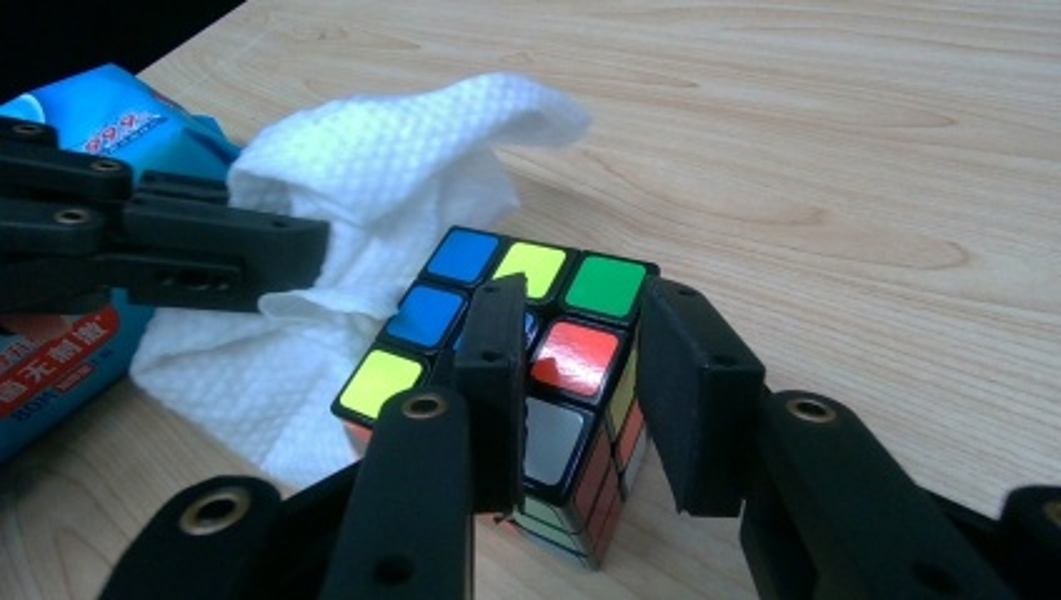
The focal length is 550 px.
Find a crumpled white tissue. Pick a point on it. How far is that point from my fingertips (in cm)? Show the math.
Where the fingertips would meet: at (572, 331), depth ≈ 11.2 cm
Crumpled white tissue: at (376, 176), depth ≈ 12.3 cm
Ahead = object depth - fingertip depth = 12.3 - 11.2 = 1.1 cm
Right of the fingertips ≈ -4.3 cm
Down from the fingertips ≈ -3.4 cm
Straight-line distance = √(ahead² + right² + down²) = √(1.1² + (-4.3)² + (-3.4)²) = 5.6 cm
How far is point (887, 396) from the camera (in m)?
0.14
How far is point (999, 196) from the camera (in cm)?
17.4
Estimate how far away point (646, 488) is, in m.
0.15
